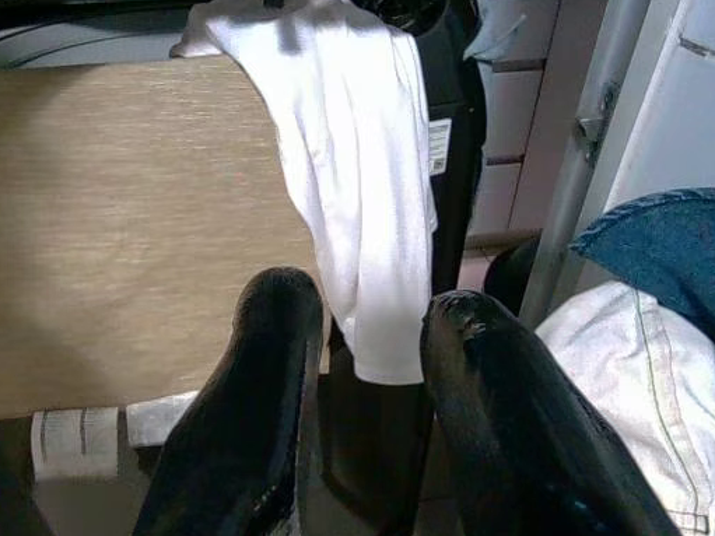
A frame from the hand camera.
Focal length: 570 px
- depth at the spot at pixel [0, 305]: 42.2 cm.
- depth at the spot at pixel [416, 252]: 43.3 cm.
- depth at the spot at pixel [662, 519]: 6.3 cm.
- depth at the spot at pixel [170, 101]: 37.4 cm.
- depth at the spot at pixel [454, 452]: 8.5 cm.
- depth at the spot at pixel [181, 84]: 37.2 cm.
